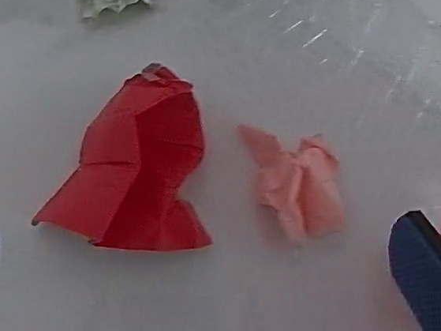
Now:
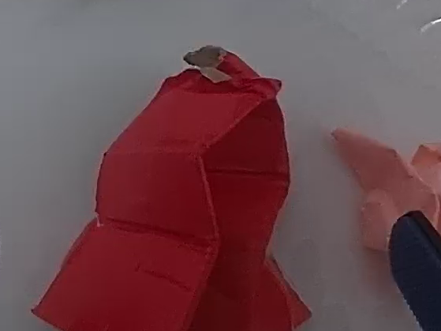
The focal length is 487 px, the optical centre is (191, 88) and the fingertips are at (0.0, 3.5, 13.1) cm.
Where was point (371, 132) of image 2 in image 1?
[264, 126]
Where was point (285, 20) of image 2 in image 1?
[215, 52]
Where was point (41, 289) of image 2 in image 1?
[38, 207]
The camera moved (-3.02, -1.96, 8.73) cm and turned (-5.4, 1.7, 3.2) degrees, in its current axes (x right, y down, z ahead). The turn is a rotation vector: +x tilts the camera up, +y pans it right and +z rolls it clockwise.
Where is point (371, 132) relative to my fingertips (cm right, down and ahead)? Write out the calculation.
In image 1: (264, 126)
Lens distortion: too large to triangulate
Estimated depth ~ 16.1 cm
Right of the camera ~ 6.3 cm
Down from the camera ~ 1.5 cm
Offset = (right, down, depth) - fingertips = (6.3, 1.5, 16.1) - (0.0, 3.5, 13.1) = (6.3, -2.0, 3.0) cm
Would the fingertips close on that exact spot? no
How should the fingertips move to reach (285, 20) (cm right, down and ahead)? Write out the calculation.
In image 1: (215, 52)
Lens distortion: small
Corrected for the turn = (215, 52) rotated by (5.4, -1.7, -3.2) degrees = (197, 5)
Parallax in x = 197 - 285 = -88 px
Pixels from centre = 197 - 191 = 6 px
Depth = (focal length * move right - pixels from centre * move ahead) / parallax = (487 * (-3.02) - 6 * 8.73) / (-88) = (-1470.74 - 52.38) / (-88) = -1523.12 / (-88) = 17.3 cm
Right of the camera = (x - centre x) * depth / focal length = (285 - 191) * 17.3 / 487 = 3.3 cm
Down from the camera = (y - centre y) * depth / focal length = (20 - 88) * 17.3 / 487 = -2.4 cm
Offset = (right, down, depth) - fingertips = (3.3, -2.4, 17.3) - (0.0, 3.5, 13.1) = (3.3, -5.9, 4.2) cm
Would the fingertips close on that exact spot? no
